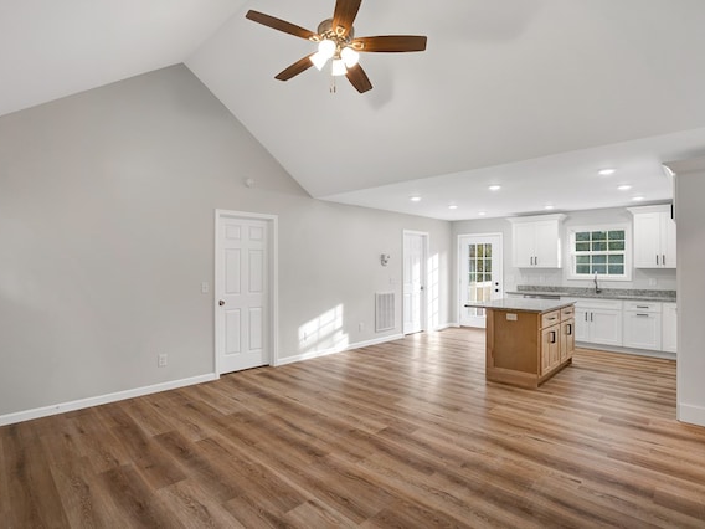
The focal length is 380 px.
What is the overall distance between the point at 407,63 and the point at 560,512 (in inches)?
133

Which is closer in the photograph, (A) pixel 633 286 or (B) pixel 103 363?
(B) pixel 103 363

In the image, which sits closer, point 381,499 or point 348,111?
point 381,499

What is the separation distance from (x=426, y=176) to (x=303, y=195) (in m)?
2.00

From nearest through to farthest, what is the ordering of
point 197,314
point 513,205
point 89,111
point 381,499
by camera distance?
point 381,499 → point 89,111 → point 197,314 → point 513,205

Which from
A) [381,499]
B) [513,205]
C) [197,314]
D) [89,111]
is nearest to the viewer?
[381,499]

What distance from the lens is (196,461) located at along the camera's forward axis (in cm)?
274

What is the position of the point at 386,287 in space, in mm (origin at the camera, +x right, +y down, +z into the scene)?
(627, 424, 7102)

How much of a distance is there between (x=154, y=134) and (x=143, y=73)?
638 millimetres

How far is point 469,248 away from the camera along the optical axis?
877 centimetres

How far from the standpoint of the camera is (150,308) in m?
4.17

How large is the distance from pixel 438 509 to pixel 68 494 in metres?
2.27

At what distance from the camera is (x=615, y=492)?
7.92 feet

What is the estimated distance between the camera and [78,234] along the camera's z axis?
3.69m

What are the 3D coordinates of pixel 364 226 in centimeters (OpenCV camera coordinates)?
(20, -66, 668)

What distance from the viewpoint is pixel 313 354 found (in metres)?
5.83

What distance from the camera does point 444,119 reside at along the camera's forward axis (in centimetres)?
367

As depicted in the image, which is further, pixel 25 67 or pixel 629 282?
pixel 629 282

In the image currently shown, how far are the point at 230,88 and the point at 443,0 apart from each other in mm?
2704

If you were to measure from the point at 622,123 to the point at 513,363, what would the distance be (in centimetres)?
271

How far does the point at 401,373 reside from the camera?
501 cm

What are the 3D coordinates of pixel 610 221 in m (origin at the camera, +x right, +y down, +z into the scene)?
(4.47, -0.74, 6.80)

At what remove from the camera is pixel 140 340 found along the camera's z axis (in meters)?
4.10
